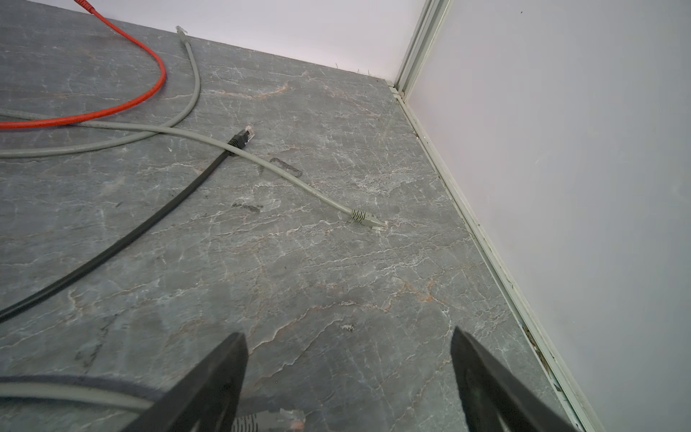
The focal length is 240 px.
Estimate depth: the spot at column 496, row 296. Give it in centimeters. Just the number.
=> 26.4
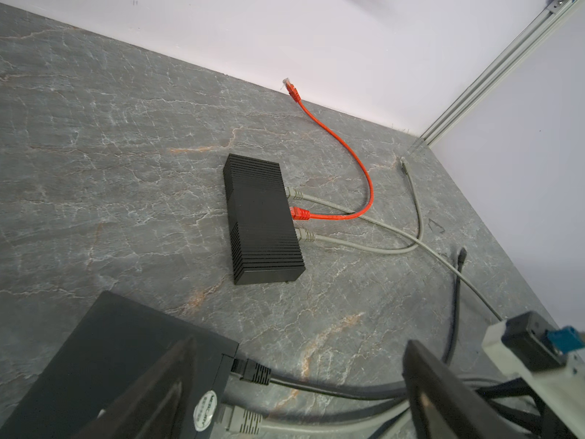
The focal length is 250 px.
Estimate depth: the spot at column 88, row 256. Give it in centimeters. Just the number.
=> 19.6
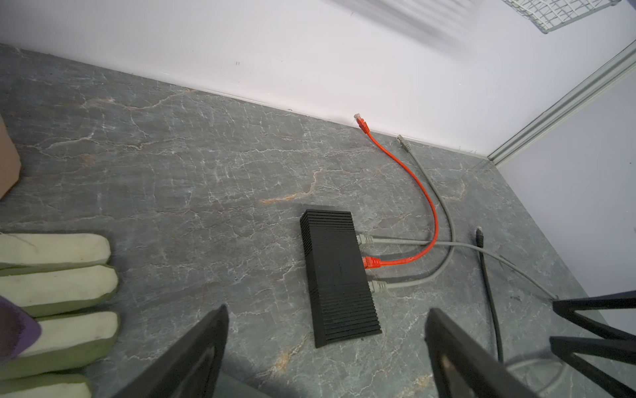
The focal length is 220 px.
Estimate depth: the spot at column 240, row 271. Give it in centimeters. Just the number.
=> 24.1
